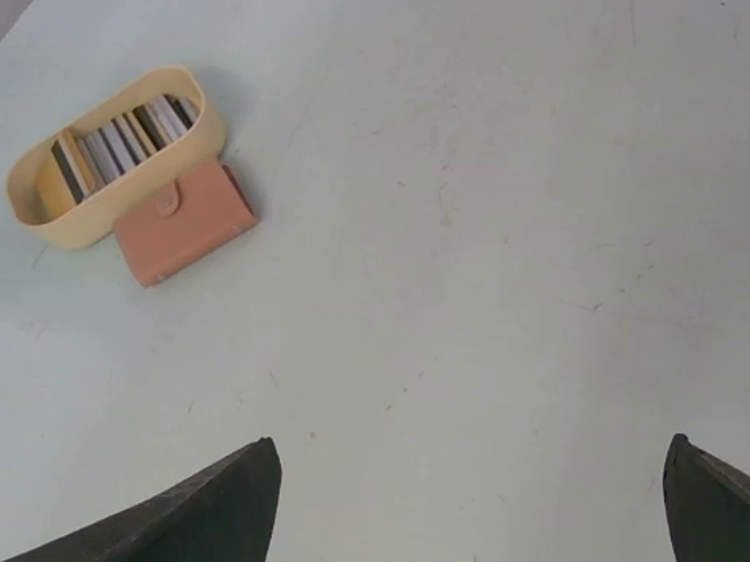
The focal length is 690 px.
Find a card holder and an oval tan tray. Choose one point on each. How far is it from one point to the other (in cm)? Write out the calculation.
Card holder: at (191, 216), depth ≈ 55.0 cm
Oval tan tray: at (80, 227), depth ≈ 56.7 cm
Offset in the image plane ≈ 10.1 cm
Depth offset = 56.7 − 55.0 = 1.7 cm
Total distance = √(offset in the image plane² + depth offset²) = √(10.1² + 1.7²) = 10.2 cm
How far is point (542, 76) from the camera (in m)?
0.557
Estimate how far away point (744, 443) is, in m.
0.408
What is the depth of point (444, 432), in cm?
45.3
